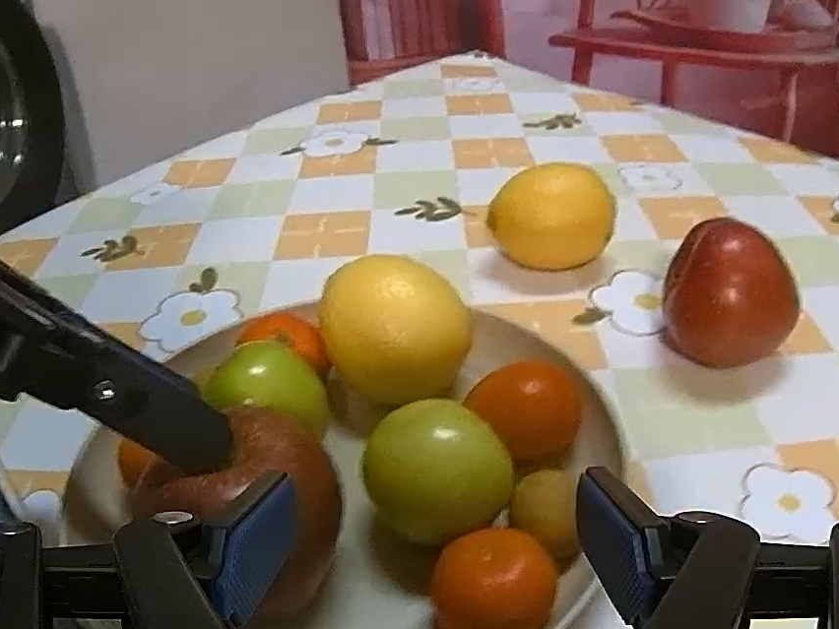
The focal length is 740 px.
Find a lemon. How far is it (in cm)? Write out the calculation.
Pixel: (391, 321)
Edge pixels: (325, 344), (468, 310)
Size in the image = √((468 − 325)² + (344 − 310)²) = 147 px
Actual size ≈ 5.5 cm
Distance from the camera = focal length × actual size / size in the image = 740 × 5.5 / 147 = 27.7 cm
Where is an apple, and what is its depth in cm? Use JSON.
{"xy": [730, 294], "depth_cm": 27.9}
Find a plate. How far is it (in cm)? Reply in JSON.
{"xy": [363, 628], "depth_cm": 21.0}
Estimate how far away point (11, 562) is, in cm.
7.5
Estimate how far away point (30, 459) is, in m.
0.283
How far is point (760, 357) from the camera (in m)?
0.293
